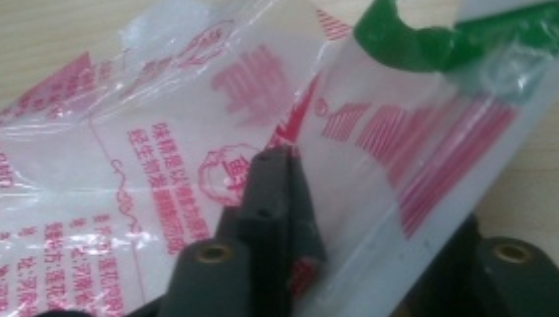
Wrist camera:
| viewer distance to the spot at (73, 287) | 12.1 centimetres |
| the spot at (475, 261) observed depth | 6.9 centimetres |
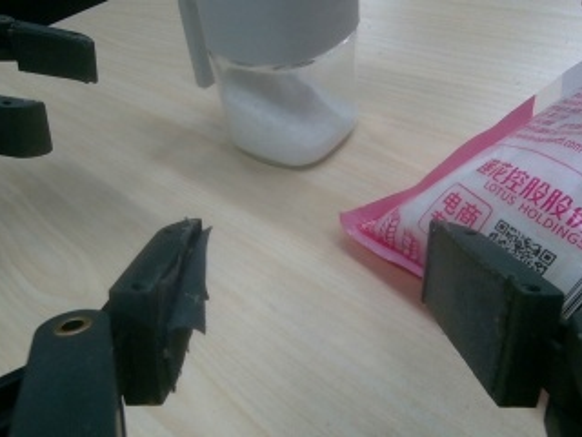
| viewer distance to the spot at (97, 26) | 46.9 centimetres |
| the spot at (306, 279) observed depth | 18.9 centimetres |
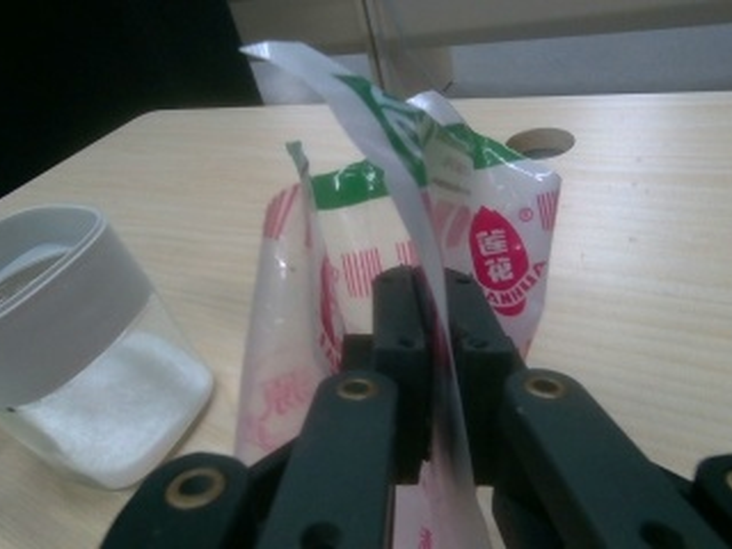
| viewer distance to the spot at (611, 104) | 39.1 centimetres |
| the spot at (129, 65) observed depth | 124.9 centimetres |
